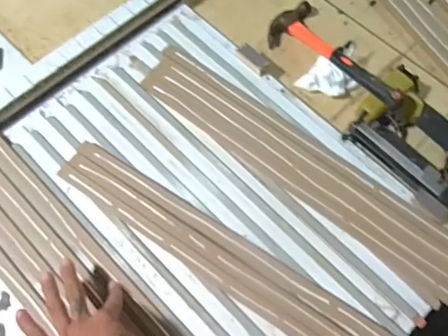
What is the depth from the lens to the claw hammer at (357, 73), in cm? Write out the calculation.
Edge pixels: (290, 8), (390, 107)
Real size across the view ≈ 21.8 cm
Size in pixels = √((390 − 290)² + (107 − 8)²) = 141 px
Focal length ≈ 460 px
Depth = focal length × real size / size in pixels = 460 × 21.8 / 141 = 71.1 cm
